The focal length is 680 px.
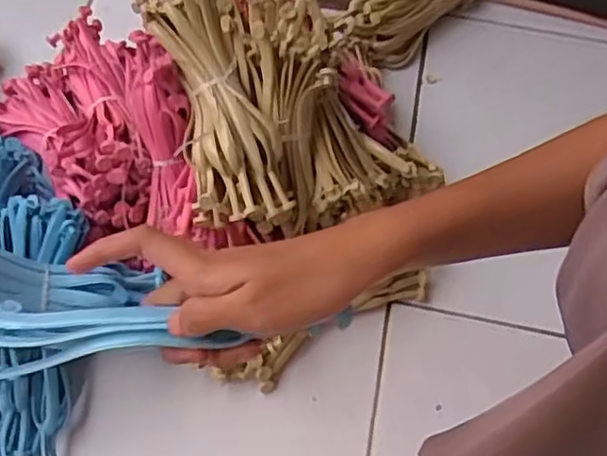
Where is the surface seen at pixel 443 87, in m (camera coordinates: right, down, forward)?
(0.154, -0.155, 0.759)

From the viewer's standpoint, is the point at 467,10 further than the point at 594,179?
Yes

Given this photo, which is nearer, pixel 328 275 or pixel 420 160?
pixel 328 275

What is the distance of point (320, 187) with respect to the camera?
0.564 meters

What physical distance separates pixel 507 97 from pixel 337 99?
0.862 ft

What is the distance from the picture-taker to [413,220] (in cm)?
33.2

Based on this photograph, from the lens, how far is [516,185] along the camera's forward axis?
1.153 ft

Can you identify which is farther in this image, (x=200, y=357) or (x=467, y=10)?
(x=467, y=10)

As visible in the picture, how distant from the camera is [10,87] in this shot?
642 millimetres

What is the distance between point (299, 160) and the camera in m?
0.563

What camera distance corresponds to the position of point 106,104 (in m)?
0.600

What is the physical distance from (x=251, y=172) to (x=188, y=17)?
133 mm

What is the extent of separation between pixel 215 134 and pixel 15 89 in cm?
25.2

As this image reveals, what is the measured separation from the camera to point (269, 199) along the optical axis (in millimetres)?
523

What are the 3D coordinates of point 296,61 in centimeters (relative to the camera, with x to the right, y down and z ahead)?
(-0.6, -12.9, 53.0)

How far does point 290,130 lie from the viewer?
550 mm

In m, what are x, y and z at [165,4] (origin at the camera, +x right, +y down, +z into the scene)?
(-0.108, -0.175, 0.530)

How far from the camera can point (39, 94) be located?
645 millimetres

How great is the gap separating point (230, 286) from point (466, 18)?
59.9 cm

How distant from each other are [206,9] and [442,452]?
36.5 centimetres

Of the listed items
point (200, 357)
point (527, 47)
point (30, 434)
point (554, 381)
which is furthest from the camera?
point (527, 47)

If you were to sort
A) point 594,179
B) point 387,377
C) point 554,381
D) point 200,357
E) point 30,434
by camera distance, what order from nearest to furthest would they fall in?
point 554,381 → point 594,179 → point 200,357 → point 30,434 → point 387,377

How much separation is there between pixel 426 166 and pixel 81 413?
1.199 feet
